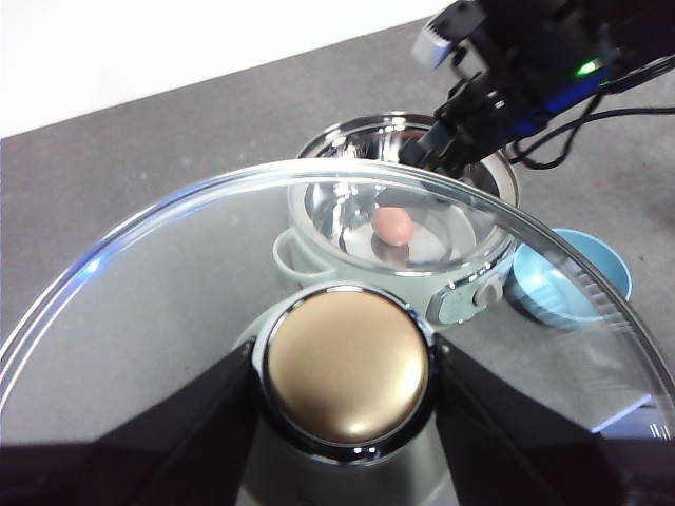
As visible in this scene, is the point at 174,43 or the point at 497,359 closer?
the point at 497,359

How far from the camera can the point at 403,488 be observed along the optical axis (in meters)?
0.116

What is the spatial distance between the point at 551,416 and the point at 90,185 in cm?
74.4

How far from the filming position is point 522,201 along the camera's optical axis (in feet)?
2.153

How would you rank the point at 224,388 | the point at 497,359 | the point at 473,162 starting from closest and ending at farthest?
the point at 224,388, the point at 473,162, the point at 497,359

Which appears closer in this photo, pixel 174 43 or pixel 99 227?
pixel 99 227

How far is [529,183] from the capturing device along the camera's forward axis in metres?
0.676

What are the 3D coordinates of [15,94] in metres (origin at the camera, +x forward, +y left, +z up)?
(0.731, 0.504, 0.244)

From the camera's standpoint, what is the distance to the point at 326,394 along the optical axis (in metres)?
0.099

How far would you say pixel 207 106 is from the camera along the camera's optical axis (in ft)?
2.659

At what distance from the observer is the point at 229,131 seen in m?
0.766

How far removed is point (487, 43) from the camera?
319 millimetres

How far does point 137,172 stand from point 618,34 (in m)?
0.635

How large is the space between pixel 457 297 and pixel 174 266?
312mm

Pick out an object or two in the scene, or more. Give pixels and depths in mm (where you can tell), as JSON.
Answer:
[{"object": "shiny metal floor", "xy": [426, 244]}, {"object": "blue bowl", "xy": [575, 278], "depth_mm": 171}, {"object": "glass lid", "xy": [159, 306]}]

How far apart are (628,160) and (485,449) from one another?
2.432 ft

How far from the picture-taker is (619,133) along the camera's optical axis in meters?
0.737

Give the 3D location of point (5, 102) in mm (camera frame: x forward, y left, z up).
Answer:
(733, 520, 231)
